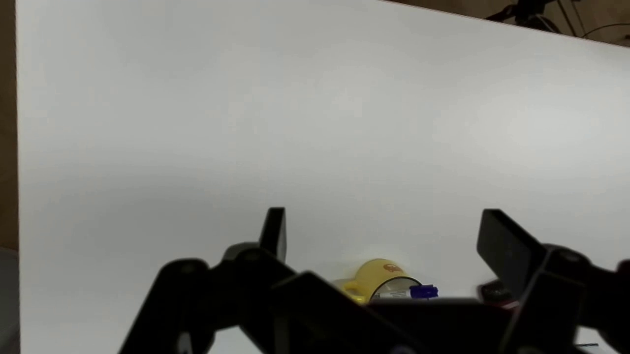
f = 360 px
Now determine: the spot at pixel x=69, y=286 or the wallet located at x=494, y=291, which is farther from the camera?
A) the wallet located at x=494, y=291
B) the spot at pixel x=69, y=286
A) the wallet located at x=494, y=291
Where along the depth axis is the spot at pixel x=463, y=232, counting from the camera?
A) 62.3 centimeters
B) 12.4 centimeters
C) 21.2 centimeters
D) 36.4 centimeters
A) 62.3 centimeters
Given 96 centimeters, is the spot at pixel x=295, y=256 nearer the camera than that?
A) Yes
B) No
A) Yes
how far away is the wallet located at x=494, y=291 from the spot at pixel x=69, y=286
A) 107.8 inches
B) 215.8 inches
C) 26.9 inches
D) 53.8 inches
C) 26.9 inches
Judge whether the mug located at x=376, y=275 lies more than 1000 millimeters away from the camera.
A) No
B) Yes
A) No
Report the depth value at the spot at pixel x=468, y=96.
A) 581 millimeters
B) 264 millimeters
A) 581 millimeters
